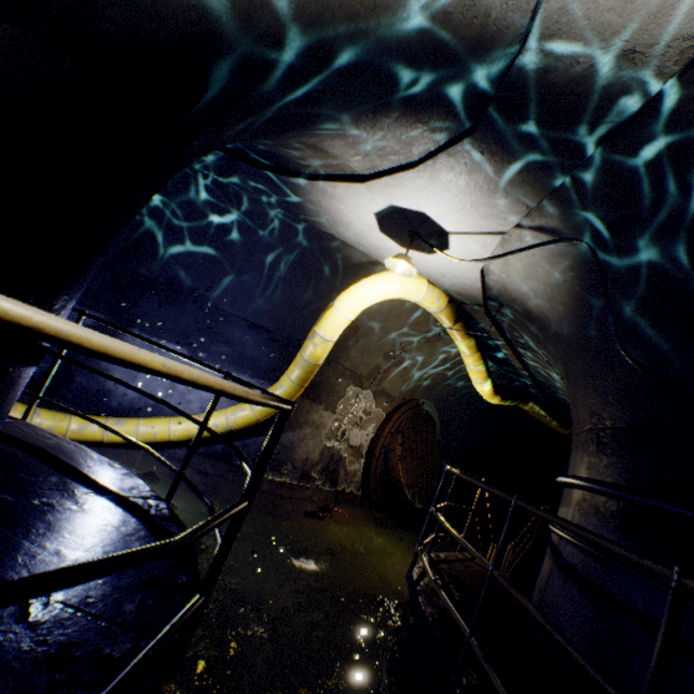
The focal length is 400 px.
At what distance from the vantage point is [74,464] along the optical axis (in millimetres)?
3547

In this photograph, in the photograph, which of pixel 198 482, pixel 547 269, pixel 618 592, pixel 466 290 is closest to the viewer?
pixel 618 592

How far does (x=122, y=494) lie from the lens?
333 cm

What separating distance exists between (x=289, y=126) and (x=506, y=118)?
1.65 metres

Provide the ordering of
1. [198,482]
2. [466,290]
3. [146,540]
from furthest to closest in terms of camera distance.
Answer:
[198,482]
[466,290]
[146,540]

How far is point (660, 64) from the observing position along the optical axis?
2.20 meters

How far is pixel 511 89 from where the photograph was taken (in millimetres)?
2719

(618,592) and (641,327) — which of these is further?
(641,327)

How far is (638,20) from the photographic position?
2065 millimetres

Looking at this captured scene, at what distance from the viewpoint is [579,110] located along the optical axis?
264cm

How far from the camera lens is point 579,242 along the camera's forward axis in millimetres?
3718

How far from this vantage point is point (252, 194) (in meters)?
6.01

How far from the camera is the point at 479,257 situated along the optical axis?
494cm

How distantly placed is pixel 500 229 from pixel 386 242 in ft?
5.77

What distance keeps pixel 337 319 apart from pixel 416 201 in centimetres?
219

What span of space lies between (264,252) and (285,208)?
1231 millimetres

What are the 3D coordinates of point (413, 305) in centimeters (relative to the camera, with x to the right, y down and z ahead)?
(125, -76, 743)

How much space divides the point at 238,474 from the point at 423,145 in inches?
237

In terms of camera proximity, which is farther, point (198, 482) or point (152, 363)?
point (198, 482)

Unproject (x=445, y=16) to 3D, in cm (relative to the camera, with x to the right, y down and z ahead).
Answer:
(59, -196, 240)

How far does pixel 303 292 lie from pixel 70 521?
5247mm

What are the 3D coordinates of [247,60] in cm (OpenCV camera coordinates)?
(-55, -159, 228)

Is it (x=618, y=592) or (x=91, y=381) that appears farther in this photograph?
(x=91, y=381)
